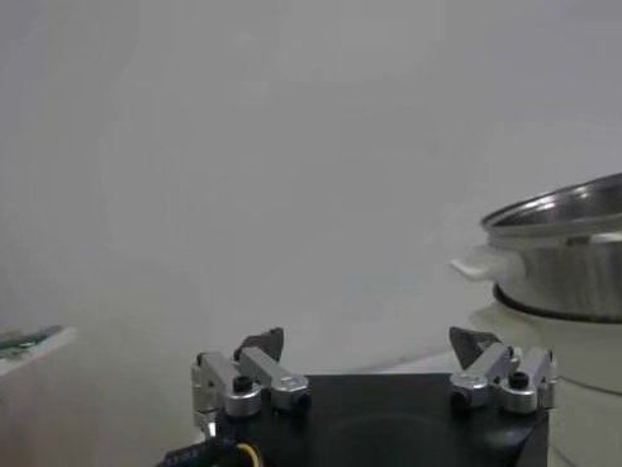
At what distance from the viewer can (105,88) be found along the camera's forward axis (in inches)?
27.00

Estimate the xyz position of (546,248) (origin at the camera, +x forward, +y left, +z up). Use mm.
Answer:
(294, -175, -11)

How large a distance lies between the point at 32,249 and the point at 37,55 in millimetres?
308

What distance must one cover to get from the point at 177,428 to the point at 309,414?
0.65m

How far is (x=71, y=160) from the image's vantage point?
2.291 feet

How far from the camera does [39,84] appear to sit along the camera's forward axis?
0.69m

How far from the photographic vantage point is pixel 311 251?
674 millimetres

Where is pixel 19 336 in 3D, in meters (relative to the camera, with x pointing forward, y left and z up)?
(0.552, 0.366, -0.130)

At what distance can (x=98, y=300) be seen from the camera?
0.71 m

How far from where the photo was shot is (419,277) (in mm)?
663

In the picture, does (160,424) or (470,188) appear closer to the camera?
(470,188)

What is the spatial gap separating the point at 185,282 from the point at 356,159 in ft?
1.12

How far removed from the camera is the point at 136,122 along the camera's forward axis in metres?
0.69

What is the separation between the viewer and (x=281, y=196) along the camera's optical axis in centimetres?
67.3

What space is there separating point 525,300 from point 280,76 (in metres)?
0.50

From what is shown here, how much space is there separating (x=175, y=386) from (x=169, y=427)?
71 mm

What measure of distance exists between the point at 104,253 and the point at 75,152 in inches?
6.54

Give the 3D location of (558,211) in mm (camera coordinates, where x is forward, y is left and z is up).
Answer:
(442, -277, 25)

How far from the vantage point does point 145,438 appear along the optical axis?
2.343 ft

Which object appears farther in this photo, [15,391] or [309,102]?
[15,391]
